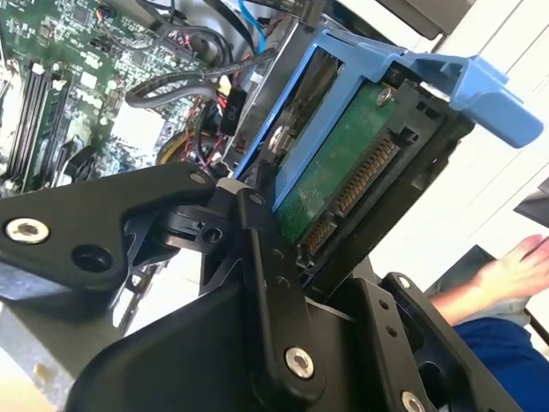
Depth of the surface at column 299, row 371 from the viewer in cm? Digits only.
6.3

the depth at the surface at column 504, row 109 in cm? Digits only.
7.6

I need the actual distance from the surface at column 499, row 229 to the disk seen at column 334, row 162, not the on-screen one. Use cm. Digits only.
58.1

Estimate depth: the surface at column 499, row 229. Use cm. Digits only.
56.9

